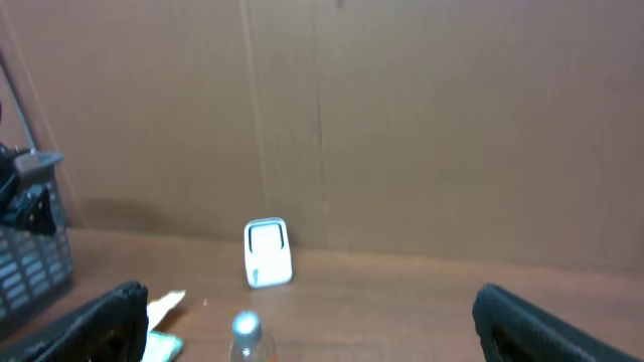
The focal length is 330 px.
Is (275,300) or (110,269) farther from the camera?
(110,269)

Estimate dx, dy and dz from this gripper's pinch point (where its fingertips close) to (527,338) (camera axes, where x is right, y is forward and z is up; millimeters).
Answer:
(47, -23, -1)

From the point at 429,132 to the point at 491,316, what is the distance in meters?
0.568

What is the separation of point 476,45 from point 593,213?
377 millimetres

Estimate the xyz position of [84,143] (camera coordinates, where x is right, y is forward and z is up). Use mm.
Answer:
(-626, 861, 97)

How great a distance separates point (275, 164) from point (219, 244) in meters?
0.271

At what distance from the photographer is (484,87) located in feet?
1.842

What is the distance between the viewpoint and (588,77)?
51.7cm

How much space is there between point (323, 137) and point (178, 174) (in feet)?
1.293

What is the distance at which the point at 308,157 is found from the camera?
0.701 metres

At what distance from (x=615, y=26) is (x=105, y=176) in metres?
1.126

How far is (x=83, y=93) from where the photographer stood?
79.9 centimetres

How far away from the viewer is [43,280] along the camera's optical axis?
0.617 metres

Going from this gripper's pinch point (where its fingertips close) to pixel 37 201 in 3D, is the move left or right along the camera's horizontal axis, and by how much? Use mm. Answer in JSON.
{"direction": "left", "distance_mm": 386}

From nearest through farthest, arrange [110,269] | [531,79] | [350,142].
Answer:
[531,79]
[350,142]
[110,269]

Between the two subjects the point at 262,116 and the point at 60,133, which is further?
the point at 60,133

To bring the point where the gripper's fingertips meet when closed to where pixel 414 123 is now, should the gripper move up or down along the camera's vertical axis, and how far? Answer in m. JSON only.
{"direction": "up", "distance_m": 0.141}

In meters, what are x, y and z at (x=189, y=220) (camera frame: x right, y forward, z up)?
(-0.344, 0.866, -0.109)

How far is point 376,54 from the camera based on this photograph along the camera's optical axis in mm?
587

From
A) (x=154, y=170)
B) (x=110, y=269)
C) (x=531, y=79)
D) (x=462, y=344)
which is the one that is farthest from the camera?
(x=154, y=170)

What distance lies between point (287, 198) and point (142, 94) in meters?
0.416

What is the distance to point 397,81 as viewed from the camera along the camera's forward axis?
59.6cm

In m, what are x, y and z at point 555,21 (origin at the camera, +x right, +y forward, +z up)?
(0.367, 0.500, 0.245)

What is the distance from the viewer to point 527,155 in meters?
0.585

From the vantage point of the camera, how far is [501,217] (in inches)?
25.17

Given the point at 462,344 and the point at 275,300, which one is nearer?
the point at 462,344

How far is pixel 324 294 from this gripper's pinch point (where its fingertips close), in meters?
0.566
